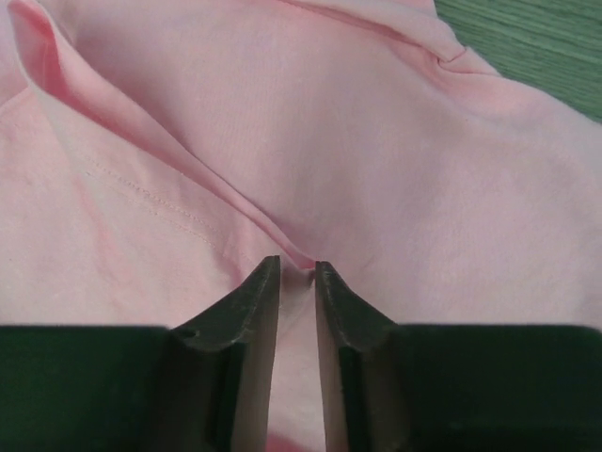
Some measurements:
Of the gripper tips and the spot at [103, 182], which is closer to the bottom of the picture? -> the gripper tips
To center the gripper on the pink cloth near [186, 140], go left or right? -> left
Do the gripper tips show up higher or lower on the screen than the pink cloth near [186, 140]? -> lower
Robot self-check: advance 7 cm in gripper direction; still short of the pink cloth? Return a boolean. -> false
